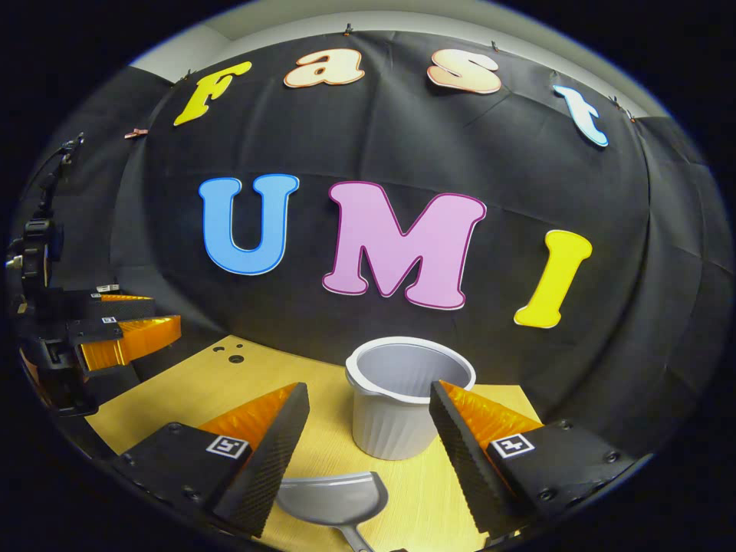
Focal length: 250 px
Input: Give me the depth of the white ribbed garbage bin at pixel column 402, row 405. Use cm. No need to be exact. Digits only.
Output: 30
Input: Nearer to camera: the surface at column 424, row 151, or the surface at column 538, row 349?
Output: surface at column 424, row 151
Input: What's the z-distance of the desktop at pixel column 197, row 383 from the camera? Use cm. No need to be exact. Digits only.
Output: 50
